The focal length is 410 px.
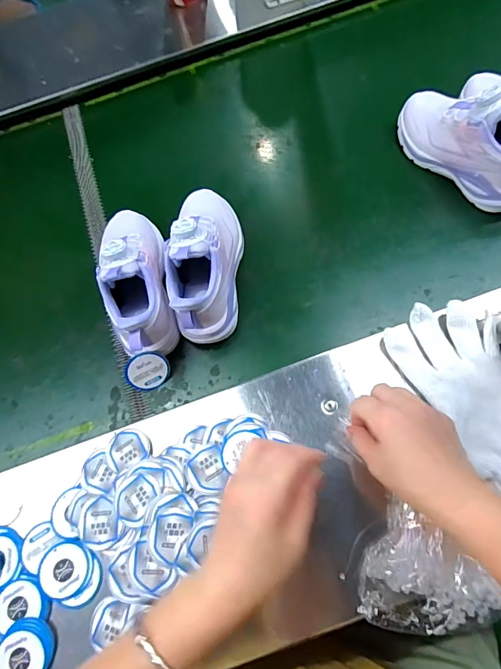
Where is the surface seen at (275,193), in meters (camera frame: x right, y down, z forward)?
(0.035, -0.195, 0.563)

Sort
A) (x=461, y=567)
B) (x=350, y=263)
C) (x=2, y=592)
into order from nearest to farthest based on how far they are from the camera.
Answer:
(x=461, y=567) → (x=2, y=592) → (x=350, y=263)

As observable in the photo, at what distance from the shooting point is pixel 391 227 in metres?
0.524

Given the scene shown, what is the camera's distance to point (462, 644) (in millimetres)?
450

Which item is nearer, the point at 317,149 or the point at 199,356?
the point at 199,356

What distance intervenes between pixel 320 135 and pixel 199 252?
1.010 feet

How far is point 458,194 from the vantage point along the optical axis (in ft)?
1.785

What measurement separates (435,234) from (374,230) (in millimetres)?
76

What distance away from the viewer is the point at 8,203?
0.883m

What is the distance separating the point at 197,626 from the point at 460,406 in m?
0.298

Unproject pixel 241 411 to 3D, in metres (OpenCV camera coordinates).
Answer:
(-0.010, 0.082, 0.432)

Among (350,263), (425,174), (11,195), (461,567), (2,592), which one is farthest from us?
(11,195)

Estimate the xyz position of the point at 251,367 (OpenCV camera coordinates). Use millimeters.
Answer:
(1, 39, 481)

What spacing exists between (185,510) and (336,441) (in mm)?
162

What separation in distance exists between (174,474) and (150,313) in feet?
0.544

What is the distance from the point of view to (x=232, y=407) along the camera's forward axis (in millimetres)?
435

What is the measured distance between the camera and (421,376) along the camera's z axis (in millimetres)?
418

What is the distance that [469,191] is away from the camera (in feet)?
1.696

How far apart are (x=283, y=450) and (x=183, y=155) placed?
47.9 cm

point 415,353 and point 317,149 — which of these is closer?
point 415,353

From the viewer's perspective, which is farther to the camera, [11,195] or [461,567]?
[11,195]

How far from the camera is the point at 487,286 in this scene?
473 mm

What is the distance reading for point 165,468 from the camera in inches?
16.18
